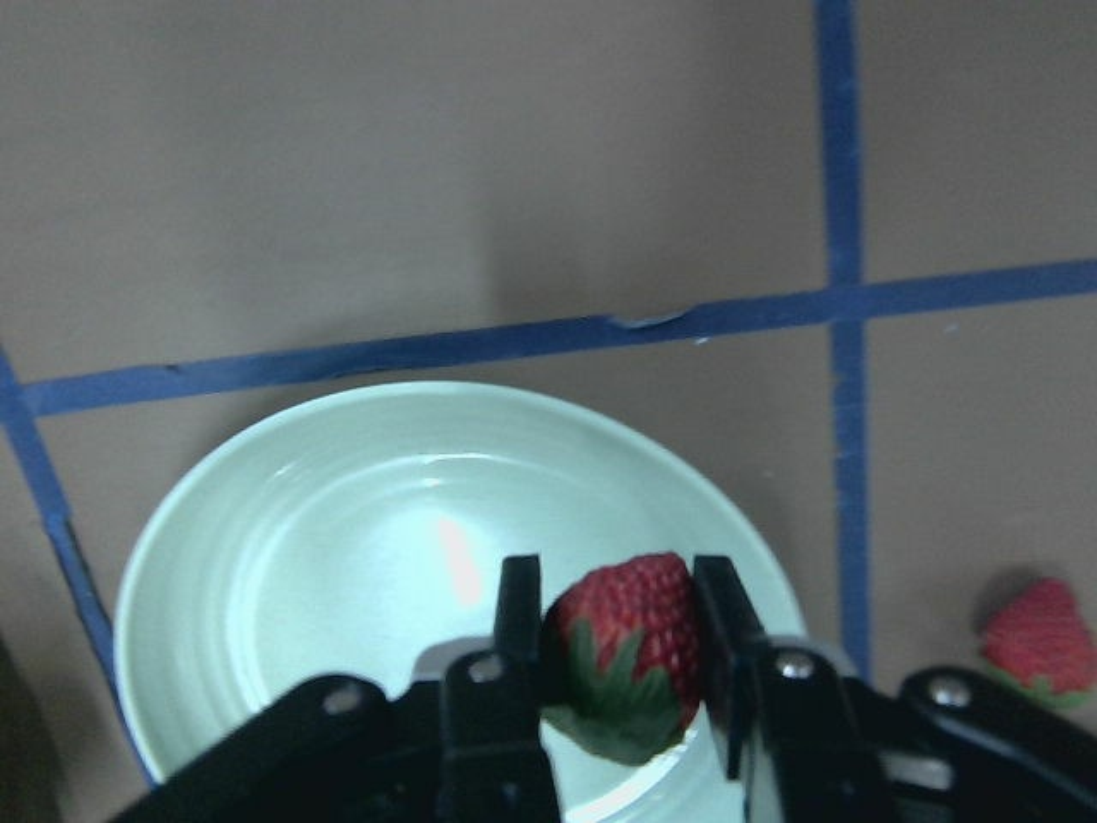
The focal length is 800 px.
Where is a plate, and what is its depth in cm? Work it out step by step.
Location: (340, 539)
Opposite edges: (117, 616), (707, 481)
Span in pixels = sqrt((707 - 117)**2 + (616 - 481)**2) = 605 px
Physical span ~ 16.8 cm
Depth = focal length * physical span / span in pixels = 800 * 16.8 / 605 = 22.2 cm
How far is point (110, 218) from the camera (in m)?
0.211
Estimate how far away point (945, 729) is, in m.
0.099
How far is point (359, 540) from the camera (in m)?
0.235
